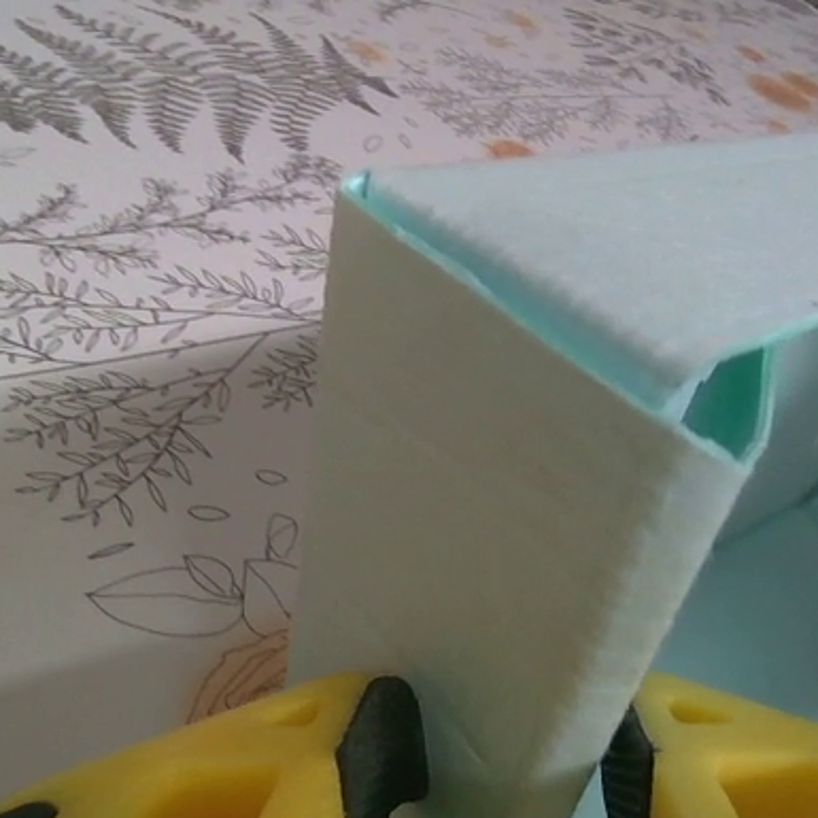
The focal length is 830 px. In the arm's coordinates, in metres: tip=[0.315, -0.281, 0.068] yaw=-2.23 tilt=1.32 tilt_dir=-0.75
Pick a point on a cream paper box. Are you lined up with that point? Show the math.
Cream paper box: at (589, 351)
Spot straight below the gripper: (497, 707)
Gap right in the image: about -0.009 m (measured parallel to the ground, though from here the point appears right of the landing spot)
Gap up in the image: about -0.001 m
Image right, in the arm's axes = (cos(yaw), sin(yaw)) = (cos(-2.23), sin(-2.23)) = (-0.612, -0.790)
Image up, in the arm's axes = (-sin(yaw), cos(yaw)) = (0.790, -0.612)
Move = gap right * image right + gap up * image up = -0.009 * (-0.612, -0.790) + (-0.001) * (0.790, -0.612) = (0.005, 0.008) m
Target = tip + move = (0.315, -0.281) + (0.005, 0.008) = (0.320, -0.273) m
Distance to move = sqrt(0.005^2 + 0.008^2) = 0.009 m
Lined up (within 0.02 m)? 0.009 < 0.02, so yes
